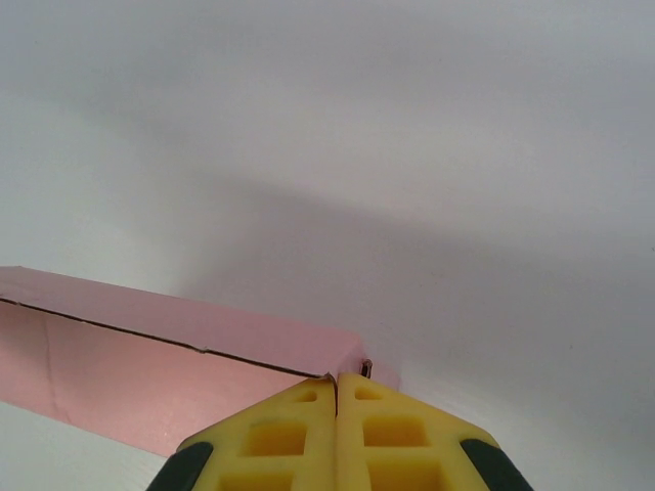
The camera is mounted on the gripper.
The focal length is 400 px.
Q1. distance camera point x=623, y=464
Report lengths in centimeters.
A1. about 17.1 cm

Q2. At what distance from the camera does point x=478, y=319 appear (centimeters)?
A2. about 20.5 cm

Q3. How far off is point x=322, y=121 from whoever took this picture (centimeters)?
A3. about 27.3 cm

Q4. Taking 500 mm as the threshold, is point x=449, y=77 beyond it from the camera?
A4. no

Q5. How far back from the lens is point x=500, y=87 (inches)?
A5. about 9.8 in

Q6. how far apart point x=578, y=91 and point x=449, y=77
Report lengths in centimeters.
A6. about 7.6 cm

